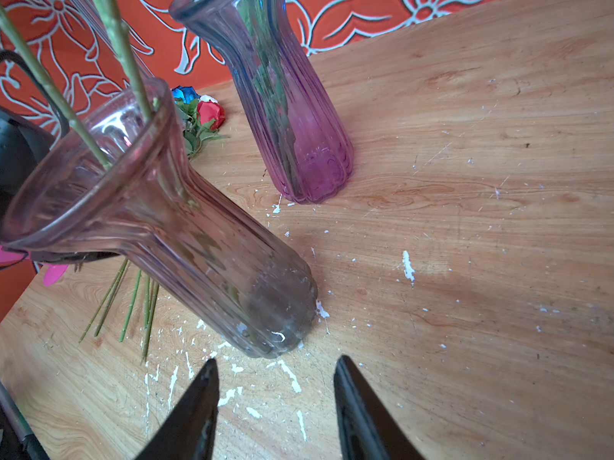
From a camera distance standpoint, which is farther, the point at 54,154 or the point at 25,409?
the point at 25,409

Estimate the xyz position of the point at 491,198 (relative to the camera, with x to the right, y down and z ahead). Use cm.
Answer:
(17.1, -2.8, 26.3)

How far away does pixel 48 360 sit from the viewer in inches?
14.21

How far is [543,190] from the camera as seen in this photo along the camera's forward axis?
0.822 feet

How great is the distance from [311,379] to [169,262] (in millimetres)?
165

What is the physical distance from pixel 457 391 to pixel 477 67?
360 millimetres

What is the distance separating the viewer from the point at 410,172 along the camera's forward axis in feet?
1.01

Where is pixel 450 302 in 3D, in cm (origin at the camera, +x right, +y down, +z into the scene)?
(11.7, 5.6, 23.0)

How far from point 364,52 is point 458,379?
0.49m

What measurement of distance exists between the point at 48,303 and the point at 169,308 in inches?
12.83

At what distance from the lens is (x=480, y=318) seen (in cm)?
21.7

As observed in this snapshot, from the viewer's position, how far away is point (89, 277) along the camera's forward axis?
1.424 ft

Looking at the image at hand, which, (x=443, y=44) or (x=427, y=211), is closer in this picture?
(x=427, y=211)

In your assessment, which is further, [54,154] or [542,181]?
[542,181]

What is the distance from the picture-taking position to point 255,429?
8.95 inches

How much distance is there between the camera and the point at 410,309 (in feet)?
0.78

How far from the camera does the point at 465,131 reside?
0.31 metres
